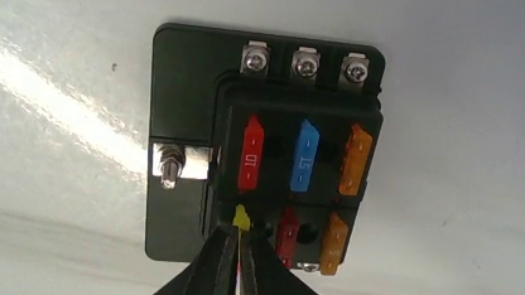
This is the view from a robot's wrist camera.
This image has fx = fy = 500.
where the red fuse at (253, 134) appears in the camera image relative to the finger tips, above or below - above
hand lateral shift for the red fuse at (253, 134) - 0.007 m to the right
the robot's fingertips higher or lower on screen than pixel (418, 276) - higher
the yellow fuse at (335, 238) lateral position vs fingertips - 0.033 m to the right
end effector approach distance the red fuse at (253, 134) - 0.016 m
